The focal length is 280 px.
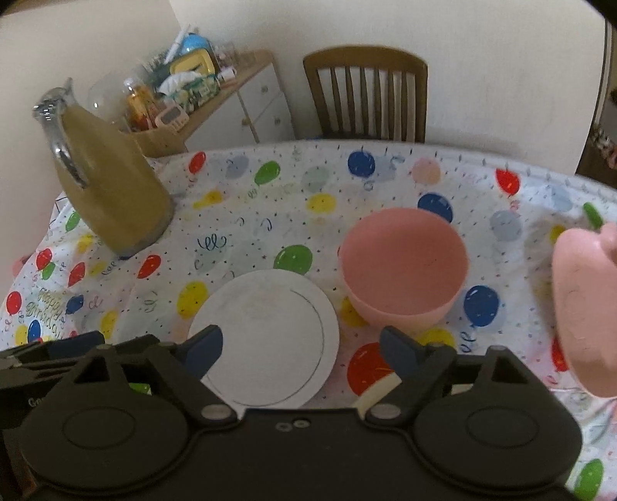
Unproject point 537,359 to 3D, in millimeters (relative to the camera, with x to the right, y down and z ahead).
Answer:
(218, 91, 188)

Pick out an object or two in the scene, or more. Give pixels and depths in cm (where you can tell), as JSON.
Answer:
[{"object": "pink animal-shaped plate", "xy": [582, 308]}, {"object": "pink bowl", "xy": [403, 266], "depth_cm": 26.8}, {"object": "wooden chair", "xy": [366, 96], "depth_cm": 90.8}]

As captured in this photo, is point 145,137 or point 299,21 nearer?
point 145,137

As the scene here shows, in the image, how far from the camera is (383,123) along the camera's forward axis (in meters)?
0.944

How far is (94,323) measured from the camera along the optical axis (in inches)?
12.88

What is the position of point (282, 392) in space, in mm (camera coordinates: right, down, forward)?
(-18, 116, 238)

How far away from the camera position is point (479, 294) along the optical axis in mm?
243

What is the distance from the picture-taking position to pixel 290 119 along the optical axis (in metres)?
1.062

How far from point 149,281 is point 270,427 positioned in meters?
0.353

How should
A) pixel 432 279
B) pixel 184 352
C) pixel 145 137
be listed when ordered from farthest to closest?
pixel 145 137, pixel 432 279, pixel 184 352

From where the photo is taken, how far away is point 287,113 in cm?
103.8

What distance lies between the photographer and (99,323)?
0.326 m

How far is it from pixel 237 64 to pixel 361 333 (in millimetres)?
1014

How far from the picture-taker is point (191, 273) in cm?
34.5

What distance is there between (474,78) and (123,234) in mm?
1110

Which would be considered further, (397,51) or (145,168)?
(397,51)

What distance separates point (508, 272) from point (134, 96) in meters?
0.798

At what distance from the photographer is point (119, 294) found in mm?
350
